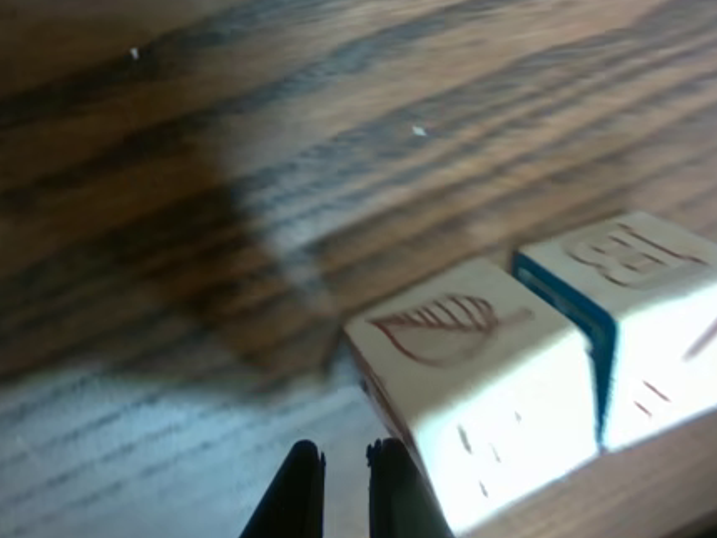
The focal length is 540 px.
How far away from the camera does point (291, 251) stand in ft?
0.300

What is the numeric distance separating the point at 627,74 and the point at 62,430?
118 mm

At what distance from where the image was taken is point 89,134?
2.85 inches

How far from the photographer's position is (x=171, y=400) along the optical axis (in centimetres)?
9.6

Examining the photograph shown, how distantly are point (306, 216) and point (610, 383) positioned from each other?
5.8 cm

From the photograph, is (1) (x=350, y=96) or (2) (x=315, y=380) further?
(2) (x=315, y=380)

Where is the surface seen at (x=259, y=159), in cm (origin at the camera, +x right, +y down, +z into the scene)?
(-1.5, -1.7, 8.3)

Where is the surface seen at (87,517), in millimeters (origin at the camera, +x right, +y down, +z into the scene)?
(-51, 47, 100)

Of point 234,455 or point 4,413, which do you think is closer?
point 4,413

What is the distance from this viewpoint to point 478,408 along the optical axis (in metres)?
0.082

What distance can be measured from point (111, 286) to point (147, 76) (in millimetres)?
32

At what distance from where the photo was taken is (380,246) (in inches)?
3.84

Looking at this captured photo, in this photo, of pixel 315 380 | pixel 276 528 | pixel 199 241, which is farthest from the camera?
pixel 315 380

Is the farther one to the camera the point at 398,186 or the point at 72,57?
the point at 398,186

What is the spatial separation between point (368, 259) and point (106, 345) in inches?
1.83

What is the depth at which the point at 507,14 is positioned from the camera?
87 millimetres

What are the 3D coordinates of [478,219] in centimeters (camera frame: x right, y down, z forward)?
(2.2, -0.9, 10.3)

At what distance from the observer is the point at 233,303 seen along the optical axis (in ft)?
0.301

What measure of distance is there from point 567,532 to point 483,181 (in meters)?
0.128

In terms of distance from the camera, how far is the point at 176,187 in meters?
0.080

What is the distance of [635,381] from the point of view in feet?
0.302

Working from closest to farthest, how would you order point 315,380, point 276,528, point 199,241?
point 276,528, point 199,241, point 315,380

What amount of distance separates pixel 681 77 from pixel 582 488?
4.57 inches
